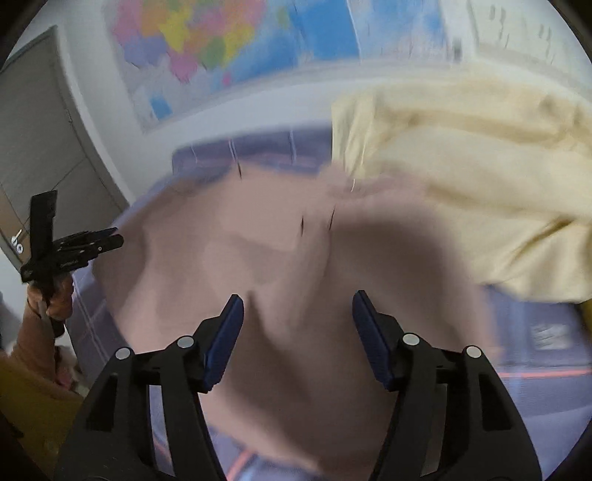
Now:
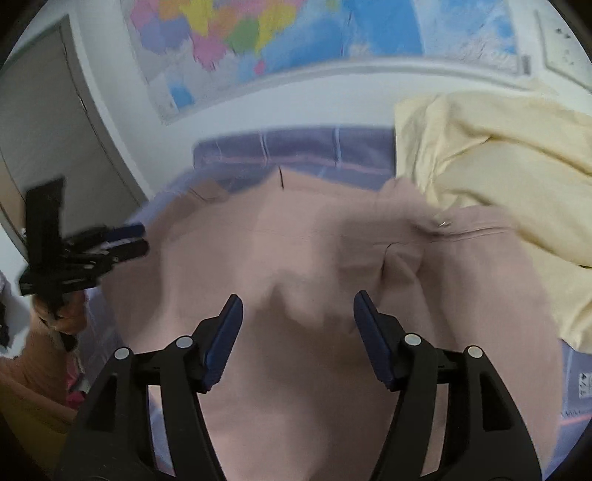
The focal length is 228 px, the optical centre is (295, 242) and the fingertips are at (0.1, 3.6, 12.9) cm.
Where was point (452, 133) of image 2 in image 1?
[380, 120]
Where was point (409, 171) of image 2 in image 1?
[342, 159]
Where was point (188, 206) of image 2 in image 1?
[166, 201]
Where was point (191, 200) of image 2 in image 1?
[169, 195]
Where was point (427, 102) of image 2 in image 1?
[356, 96]
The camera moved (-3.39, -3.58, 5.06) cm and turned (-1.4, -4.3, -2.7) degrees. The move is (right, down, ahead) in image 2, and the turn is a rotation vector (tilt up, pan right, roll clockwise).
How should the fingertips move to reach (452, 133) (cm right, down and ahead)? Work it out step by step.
In image 1: (380, 120)
Lens distortion: too large to triangulate
Depth by eye ≈ 16.7 cm
Right of the camera ≈ 15.7 cm
Down from the camera ≈ -11.0 cm
From the fingertips = (right, down, depth) - fingertips = (15.7, -11.0, 16.7) - (0.1, 3.6, 12.9) = (15.6, -14.6, 3.8) cm
Would closing now pinch that exact spot? no
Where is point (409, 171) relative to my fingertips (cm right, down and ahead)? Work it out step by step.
In image 1: (342, 159)
Lens distortion: too large to triangulate
Depth by eye ≈ 19.9 cm
Right of the camera ≈ 11.4 cm
Down from the camera ≈ -7.1 cm
From the fingertips = (right, down, depth) - fingertips = (11.4, -7.1, 19.9) - (0.1, 3.6, 12.9) = (11.3, -10.7, 7.0) cm
Would closing now pinch that exact spot? no
